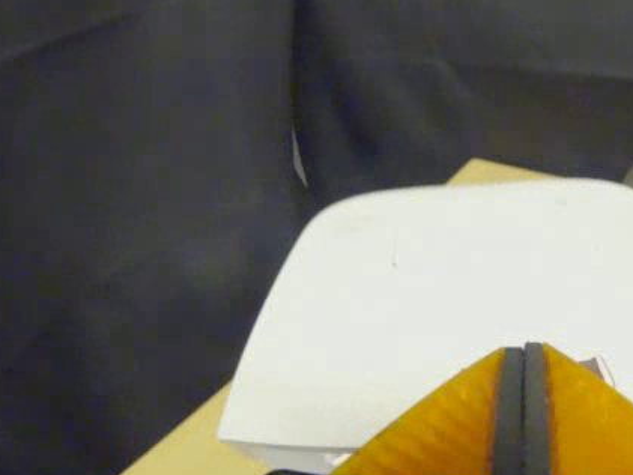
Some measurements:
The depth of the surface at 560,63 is 23.4 inches.
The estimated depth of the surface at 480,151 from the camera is 31.1 inches.
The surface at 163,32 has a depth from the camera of 26.0 inches.
